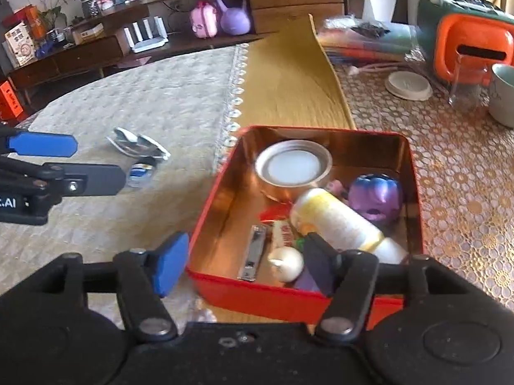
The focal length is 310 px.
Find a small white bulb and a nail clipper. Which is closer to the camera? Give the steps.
Small white bulb: pixel (287, 262), depth ≈ 24.4 cm
Nail clipper: pixel (253, 252), depth ≈ 28.1 cm
Depths: 24.4 < 28.1
Closer to the camera: small white bulb
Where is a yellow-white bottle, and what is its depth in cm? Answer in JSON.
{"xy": [337, 221], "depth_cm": 24.5}
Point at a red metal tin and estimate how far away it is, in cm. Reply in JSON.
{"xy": [221, 190], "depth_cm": 29.2}
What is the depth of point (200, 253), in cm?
25.4
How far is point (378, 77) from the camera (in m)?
0.500
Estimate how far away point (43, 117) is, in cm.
63.7
